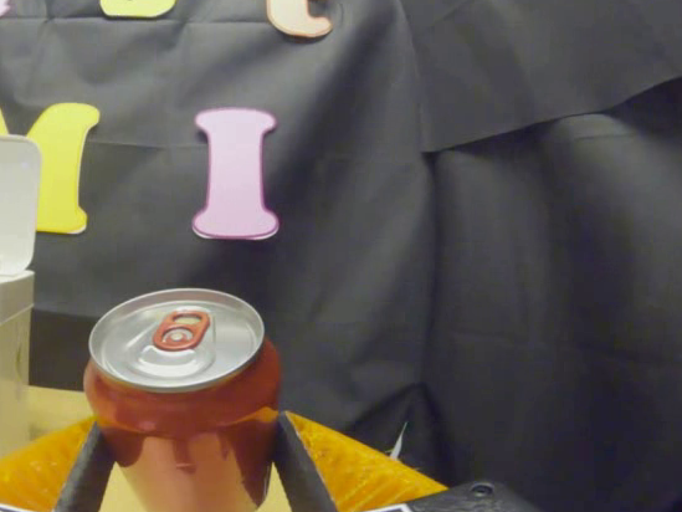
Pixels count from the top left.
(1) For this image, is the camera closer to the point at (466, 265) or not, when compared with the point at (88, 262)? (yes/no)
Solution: no
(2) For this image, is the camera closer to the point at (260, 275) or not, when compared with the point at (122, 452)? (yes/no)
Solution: no
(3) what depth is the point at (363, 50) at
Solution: approximately 84.2 centimetres
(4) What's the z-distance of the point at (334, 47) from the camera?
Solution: approximately 82.0 centimetres
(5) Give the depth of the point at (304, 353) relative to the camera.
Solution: approximately 79.0 centimetres
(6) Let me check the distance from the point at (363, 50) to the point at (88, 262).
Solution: approximately 81.9 centimetres
